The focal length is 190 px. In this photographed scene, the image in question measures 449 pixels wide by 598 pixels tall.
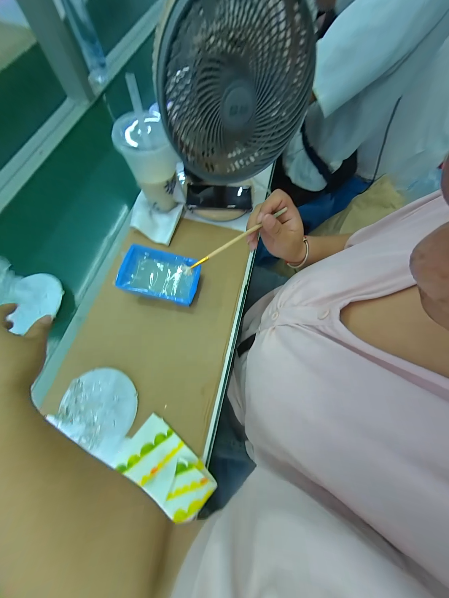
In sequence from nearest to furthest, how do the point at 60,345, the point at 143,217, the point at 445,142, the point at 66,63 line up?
1. the point at 60,345
2. the point at 143,217
3. the point at 66,63
4. the point at 445,142

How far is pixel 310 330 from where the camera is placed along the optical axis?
22.4 centimetres

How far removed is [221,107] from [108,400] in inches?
19.84

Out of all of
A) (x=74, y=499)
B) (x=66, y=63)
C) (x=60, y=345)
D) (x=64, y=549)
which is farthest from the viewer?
(x=66, y=63)

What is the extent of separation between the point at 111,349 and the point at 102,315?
66 millimetres

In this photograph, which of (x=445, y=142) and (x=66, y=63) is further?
(x=445, y=142)

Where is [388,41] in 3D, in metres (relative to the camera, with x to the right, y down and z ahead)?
(0.301, -0.473, 0.353)

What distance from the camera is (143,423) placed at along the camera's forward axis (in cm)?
33.5

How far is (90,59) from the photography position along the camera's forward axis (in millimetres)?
655

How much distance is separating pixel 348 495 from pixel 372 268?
8.27 inches

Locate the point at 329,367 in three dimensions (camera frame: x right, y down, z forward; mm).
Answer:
(99, 66, 183)

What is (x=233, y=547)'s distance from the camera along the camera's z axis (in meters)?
0.12

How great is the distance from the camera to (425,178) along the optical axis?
0.60 metres

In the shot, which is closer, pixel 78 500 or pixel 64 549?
pixel 64 549

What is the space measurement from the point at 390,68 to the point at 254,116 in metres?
0.36

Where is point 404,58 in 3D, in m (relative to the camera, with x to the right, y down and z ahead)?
(0.365, -0.486, 0.390)

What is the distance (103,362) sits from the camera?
35.6 cm

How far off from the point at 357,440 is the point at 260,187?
583 millimetres

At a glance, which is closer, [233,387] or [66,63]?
[233,387]

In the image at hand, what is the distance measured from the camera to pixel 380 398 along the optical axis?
0.14 m

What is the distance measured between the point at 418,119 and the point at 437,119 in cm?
8.0

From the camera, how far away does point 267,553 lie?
115 millimetres

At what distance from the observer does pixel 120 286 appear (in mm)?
356
